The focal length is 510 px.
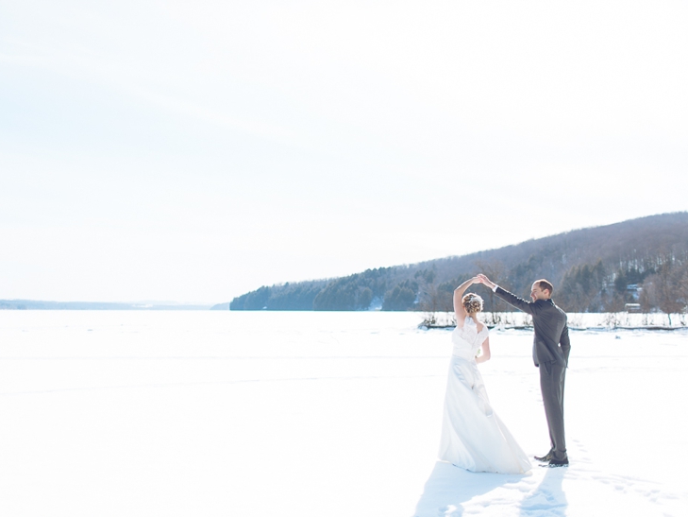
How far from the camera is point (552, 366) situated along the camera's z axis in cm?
534

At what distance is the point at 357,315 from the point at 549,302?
221 feet

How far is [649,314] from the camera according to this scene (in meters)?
42.1

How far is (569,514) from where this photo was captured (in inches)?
158

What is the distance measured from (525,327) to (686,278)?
1248cm

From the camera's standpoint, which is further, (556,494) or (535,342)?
(535,342)

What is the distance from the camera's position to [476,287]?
7495 centimetres

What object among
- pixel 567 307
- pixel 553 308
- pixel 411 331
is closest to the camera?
pixel 553 308

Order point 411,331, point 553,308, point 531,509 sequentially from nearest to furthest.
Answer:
point 531,509 → point 553,308 → point 411,331

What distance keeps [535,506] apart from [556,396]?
1383 mm

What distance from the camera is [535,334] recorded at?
217 inches

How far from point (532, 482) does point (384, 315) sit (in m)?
70.7

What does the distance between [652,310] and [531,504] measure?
56441mm

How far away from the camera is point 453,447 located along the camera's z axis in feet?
18.0

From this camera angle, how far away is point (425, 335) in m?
31.8

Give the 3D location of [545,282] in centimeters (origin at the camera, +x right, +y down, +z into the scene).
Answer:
(199, 24, 513)

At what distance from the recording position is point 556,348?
210 inches

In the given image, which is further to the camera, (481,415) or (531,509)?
(481,415)

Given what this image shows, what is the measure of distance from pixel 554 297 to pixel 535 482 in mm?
49567

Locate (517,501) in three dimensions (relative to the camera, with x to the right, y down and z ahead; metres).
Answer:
(1.46, 2.03, 4.32)

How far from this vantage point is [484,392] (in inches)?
214

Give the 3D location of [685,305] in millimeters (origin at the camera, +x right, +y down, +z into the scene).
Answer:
(25418, 3521, 38763)

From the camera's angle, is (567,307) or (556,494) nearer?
(556,494)
